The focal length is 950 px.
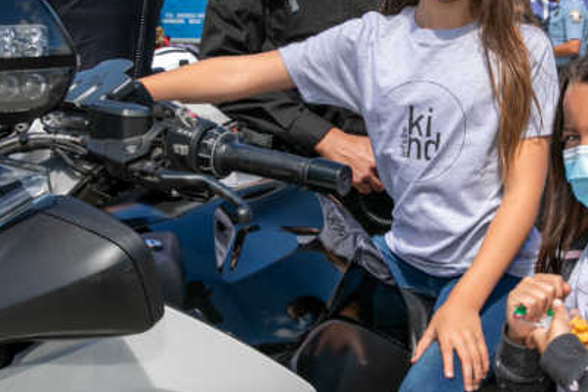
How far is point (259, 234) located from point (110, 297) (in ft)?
2.28

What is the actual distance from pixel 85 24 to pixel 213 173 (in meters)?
1.12

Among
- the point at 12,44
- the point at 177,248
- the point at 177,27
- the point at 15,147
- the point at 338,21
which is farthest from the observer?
the point at 177,27

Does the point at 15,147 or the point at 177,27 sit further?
the point at 177,27

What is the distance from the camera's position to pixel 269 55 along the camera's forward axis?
197 centimetres

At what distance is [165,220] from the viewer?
1698mm

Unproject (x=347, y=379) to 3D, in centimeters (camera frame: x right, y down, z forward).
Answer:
(10, 32, 168)

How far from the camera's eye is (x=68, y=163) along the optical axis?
1.39m

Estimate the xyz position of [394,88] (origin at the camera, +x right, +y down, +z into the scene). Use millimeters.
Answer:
(191, -204, 1791)

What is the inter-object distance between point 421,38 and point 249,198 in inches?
17.8

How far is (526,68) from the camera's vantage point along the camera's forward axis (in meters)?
1.68

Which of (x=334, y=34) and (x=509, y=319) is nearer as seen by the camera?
(x=509, y=319)

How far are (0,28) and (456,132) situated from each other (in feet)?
2.91

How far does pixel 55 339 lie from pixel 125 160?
12.1 inches

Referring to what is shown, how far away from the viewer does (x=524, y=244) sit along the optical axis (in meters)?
1.73

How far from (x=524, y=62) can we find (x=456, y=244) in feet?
1.16

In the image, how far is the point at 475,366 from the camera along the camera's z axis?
4.94ft

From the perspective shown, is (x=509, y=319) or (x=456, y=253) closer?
(x=509, y=319)

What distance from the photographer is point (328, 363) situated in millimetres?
1680

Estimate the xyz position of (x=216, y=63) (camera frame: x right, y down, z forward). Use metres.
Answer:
(-0.15, -0.26, 1.87)

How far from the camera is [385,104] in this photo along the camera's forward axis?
1799mm

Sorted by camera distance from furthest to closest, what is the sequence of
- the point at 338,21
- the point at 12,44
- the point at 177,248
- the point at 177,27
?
the point at 177,27
the point at 338,21
the point at 177,248
the point at 12,44

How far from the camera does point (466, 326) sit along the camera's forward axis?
1.51m
